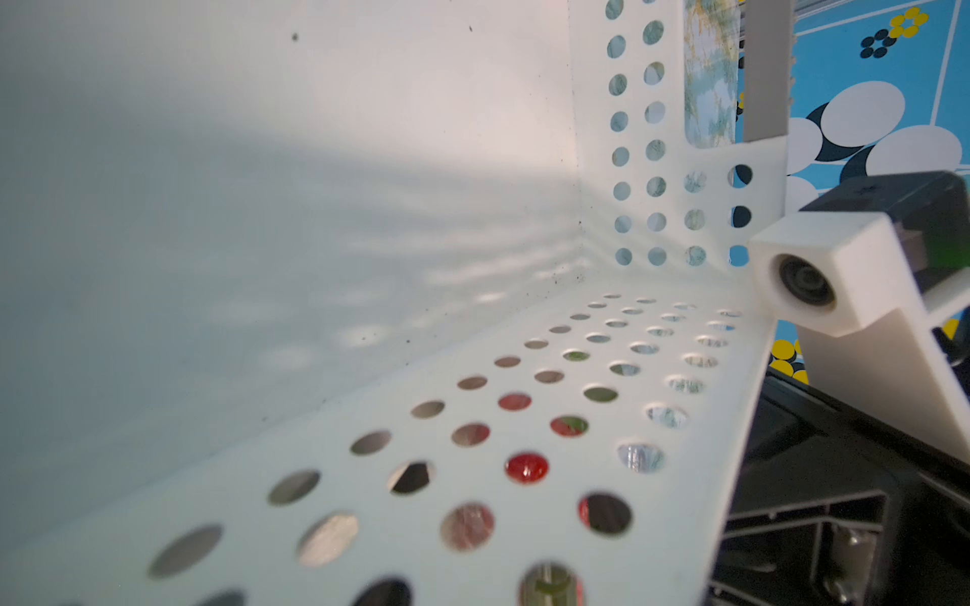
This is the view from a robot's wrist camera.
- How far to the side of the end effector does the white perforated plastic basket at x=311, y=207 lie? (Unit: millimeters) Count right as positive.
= -46
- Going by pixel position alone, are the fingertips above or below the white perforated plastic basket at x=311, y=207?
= below
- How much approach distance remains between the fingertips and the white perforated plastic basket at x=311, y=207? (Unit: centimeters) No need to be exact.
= 2
